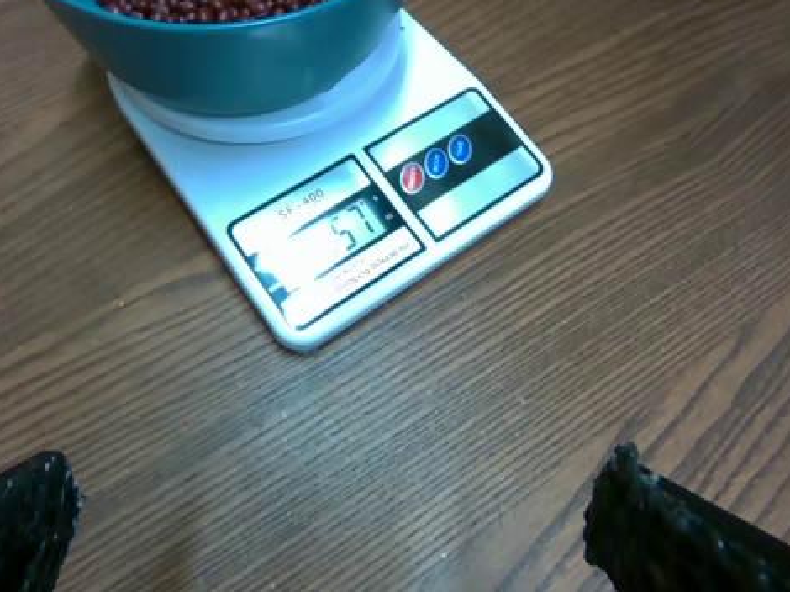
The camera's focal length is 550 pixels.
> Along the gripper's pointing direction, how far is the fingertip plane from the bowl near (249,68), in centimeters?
Estimated 13.0 cm.
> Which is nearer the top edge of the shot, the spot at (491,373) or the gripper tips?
The spot at (491,373) is nearer the top of the shot than the gripper tips.
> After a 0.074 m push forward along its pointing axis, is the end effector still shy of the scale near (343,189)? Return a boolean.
true
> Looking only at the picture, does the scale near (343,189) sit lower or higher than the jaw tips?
In the picture, the scale near (343,189) appears higher than the jaw tips.
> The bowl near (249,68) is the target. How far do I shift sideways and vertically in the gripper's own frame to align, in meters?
To center the bowl near (249,68) on the tool axis, the gripper moves 0.032 m to the left and 0.059 m up.
